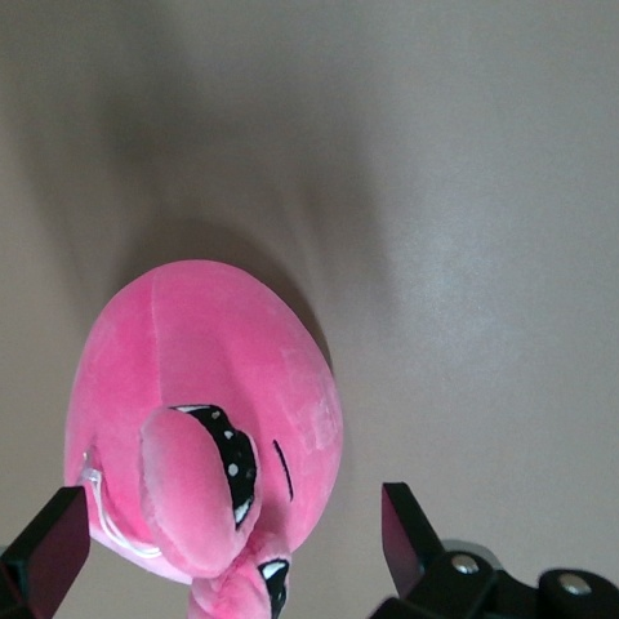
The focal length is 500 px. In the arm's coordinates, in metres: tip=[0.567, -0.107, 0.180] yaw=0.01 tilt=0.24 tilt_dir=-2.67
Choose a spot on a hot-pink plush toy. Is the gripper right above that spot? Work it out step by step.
Hot-pink plush toy: pixel (204, 437)
Spot straight below the gripper: (253, 456)
Error right in the picture ≈ -0.014 m
Error up in the picture ≈ 0.013 m
Picture right, in the arm's axes = (cos(yaw), sin(yaw)) = (cos(0.01), sin(0.01)) = (1.000, 0.010)
Picture up, in the arm's axes = (-sin(yaw), cos(yaw)) = (-0.010, 1.000)
Move = error right × picture right + error up × picture up = -0.014 × (1.000, 0.010) + 0.013 × (-0.010, 1.000) = (-0.014, 0.013) m
Goal = tip + move = (0.567, -0.107) + (-0.014, 0.013) = (0.553, -0.094) m
Distance to move = √((-0.014)² + 0.013²) = 0.019 m
Lined up (within 0.02 m)? 0.019 < 0.02, so yes
